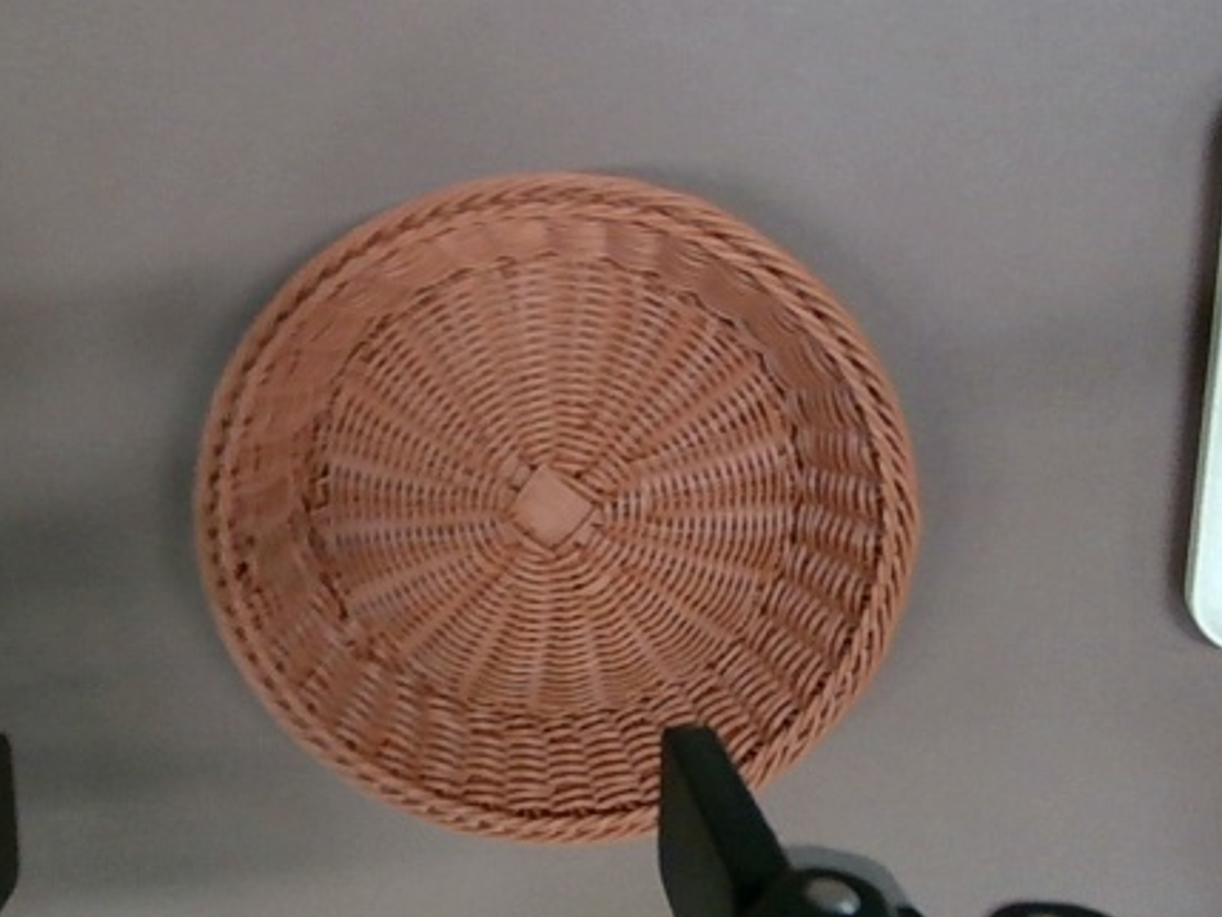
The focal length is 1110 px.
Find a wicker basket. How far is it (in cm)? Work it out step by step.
Pixel: (556, 479)
Edge pixels: (230, 641), (878, 368)
Apparent size = sqrt((878 - 230)**2 + (641 - 368)**2) = 703 px
Actual size ~ 28.9 cm
Depth = focal length * actual size / apparent size = 1110 * 28.9 / 703 = 45.6 cm
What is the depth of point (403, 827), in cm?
55.8
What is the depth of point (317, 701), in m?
0.487
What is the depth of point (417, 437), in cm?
48.9
